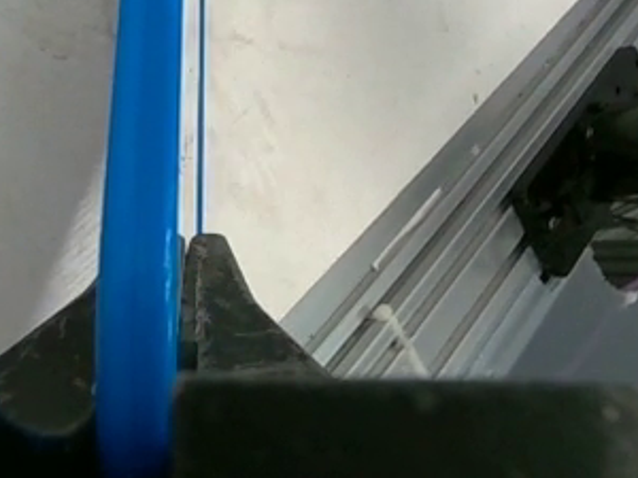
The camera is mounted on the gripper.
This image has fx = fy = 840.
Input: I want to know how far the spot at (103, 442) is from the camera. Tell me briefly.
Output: Somewhere near 0.064 m.
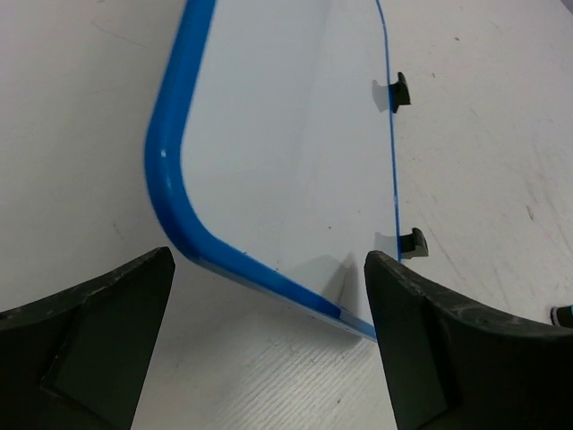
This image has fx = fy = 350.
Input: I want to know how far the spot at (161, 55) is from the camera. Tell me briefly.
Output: Somewhere near 0.257 m.
